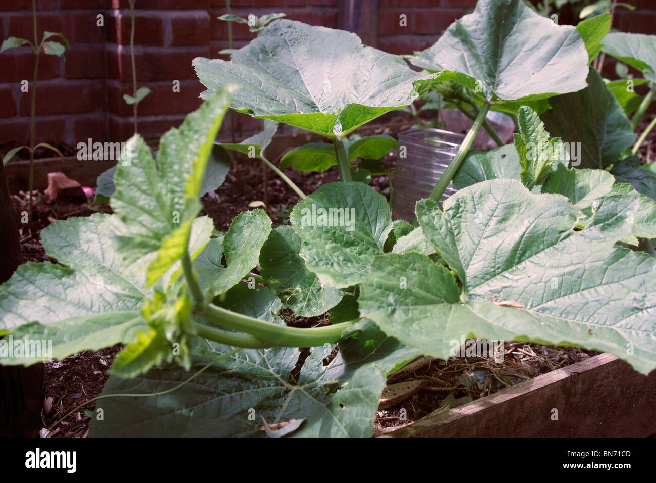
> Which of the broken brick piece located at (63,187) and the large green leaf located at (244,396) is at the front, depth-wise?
The large green leaf.
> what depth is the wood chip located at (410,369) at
About 1.120 m.
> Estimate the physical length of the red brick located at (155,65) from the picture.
About 0.193 m.
